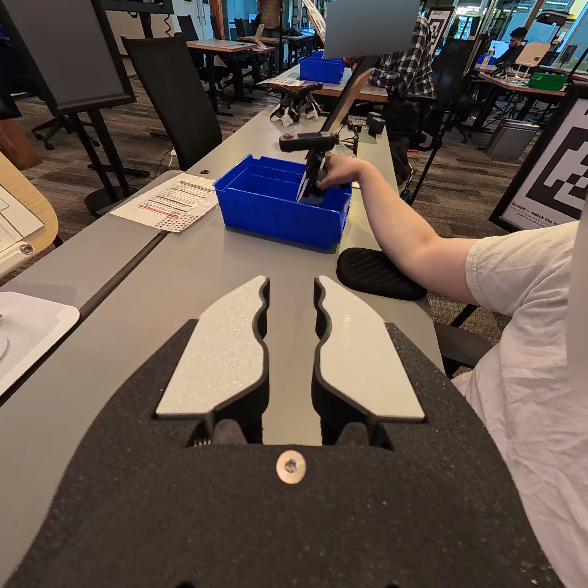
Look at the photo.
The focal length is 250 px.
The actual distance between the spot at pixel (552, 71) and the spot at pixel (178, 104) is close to 593cm.
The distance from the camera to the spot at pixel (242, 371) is 7cm.
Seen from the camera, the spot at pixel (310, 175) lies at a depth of 57cm.
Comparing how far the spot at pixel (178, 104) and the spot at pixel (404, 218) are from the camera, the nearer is the spot at pixel (404, 218).
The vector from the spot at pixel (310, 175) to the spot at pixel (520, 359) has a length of 50cm.
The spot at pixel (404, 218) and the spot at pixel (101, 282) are 58cm apart.
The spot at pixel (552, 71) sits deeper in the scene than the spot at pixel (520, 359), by 355cm.
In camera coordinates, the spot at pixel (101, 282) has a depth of 45cm.
